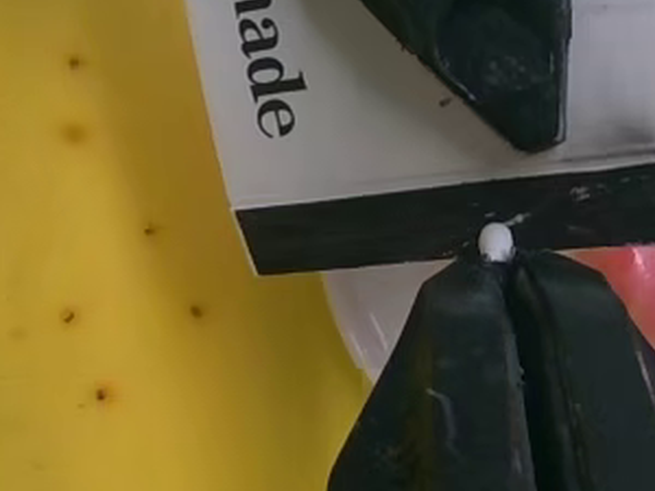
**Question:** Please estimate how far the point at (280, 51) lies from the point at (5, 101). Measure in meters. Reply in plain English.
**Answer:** The real-world distance between the point at (280, 51) and the point at (5, 101) is approximately 0.080 m.

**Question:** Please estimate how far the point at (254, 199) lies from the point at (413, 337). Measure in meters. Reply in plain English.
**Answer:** The real-world distance between the point at (254, 199) and the point at (413, 337) is approximately 0.034 m.

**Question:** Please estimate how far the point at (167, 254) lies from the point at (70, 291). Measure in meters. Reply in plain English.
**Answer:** The real-world distance between the point at (167, 254) and the point at (70, 291) is approximately 0.020 m.

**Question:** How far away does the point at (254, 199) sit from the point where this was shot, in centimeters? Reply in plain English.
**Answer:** The distance from the camera to the point at (254, 199) is 11.0 cm.

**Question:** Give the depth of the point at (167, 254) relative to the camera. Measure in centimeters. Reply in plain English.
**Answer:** Along the camera's viewing axis, the point at (167, 254) is 17.1 cm out.

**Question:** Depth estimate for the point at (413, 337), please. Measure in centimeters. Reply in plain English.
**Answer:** The camera sees the point at (413, 337) at a depth of 8.5 cm.

